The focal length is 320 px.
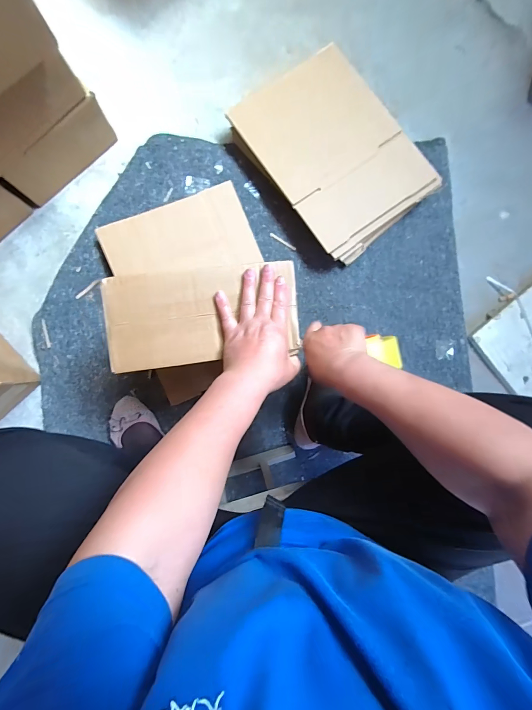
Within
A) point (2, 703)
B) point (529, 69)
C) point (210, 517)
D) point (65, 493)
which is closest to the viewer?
point (2, 703)

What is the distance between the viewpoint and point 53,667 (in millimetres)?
173

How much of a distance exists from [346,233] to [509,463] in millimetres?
529

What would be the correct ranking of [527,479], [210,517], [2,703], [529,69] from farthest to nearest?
[529,69] > [210,517] > [527,479] > [2,703]

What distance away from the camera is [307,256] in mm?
718

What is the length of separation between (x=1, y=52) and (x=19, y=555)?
2.146 feet

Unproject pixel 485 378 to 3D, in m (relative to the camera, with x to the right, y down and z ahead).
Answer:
(0.502, 0.054, 0.724)

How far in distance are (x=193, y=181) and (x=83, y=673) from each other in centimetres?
76.1

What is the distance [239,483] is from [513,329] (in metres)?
0.726

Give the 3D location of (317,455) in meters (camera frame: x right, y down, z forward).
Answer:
(0.112, 0.221, 0.692)

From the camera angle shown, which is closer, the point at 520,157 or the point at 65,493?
the point at 65,493

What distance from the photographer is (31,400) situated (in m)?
0.666

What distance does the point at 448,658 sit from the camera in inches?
6.88

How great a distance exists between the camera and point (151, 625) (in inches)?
8.34

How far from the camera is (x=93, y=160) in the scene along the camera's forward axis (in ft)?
2.296

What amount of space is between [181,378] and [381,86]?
867 millimetres

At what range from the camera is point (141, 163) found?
660 mm

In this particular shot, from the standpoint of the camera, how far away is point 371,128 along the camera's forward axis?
2.237 feet

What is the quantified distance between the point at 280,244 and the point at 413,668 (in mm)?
682

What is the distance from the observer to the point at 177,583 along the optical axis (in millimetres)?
258

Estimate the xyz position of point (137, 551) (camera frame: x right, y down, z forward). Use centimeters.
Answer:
(-9.7, 14.9, 24.0)

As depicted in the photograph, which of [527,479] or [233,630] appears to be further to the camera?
[527,479]

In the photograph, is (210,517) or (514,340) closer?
(210,517)
